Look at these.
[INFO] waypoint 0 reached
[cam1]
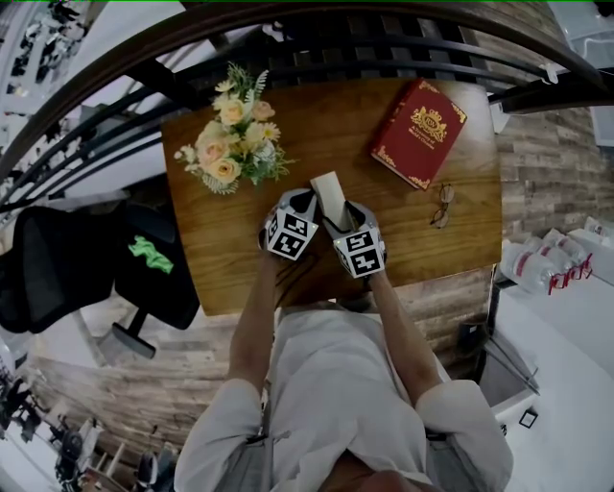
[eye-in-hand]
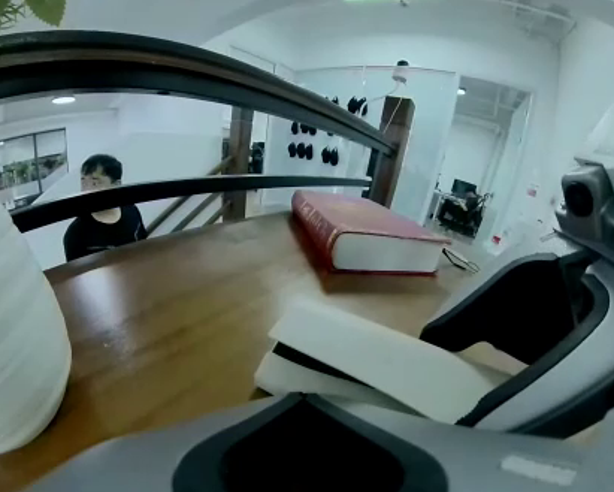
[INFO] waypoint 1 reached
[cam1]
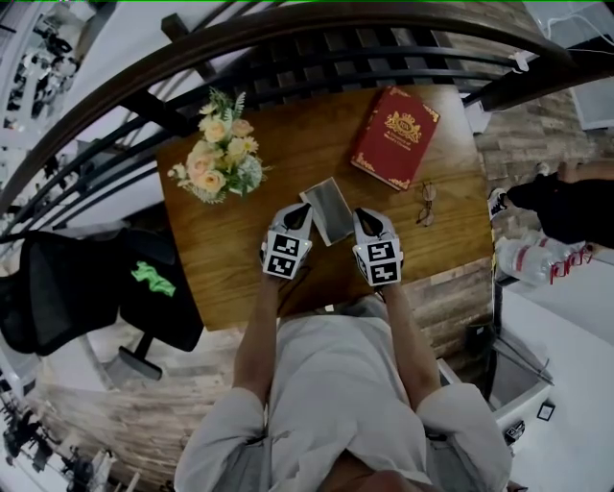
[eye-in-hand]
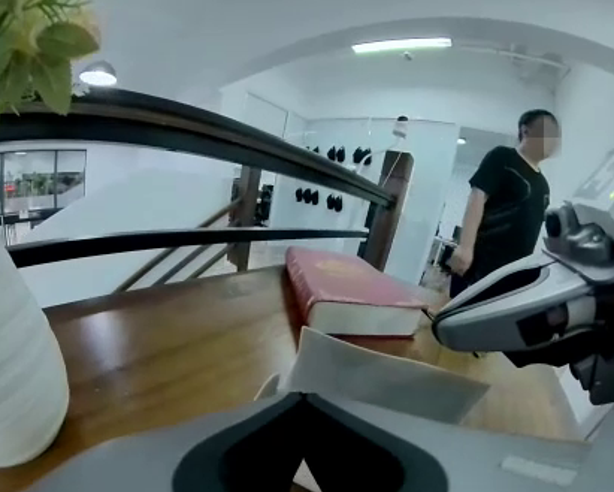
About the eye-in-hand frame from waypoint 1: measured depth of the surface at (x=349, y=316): 26.3 cm
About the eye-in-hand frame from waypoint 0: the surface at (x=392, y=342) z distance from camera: 11.7 cm
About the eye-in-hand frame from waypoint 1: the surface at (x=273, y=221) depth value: 404.8 cm
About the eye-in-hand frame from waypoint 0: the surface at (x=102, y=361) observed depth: 9.7 cm
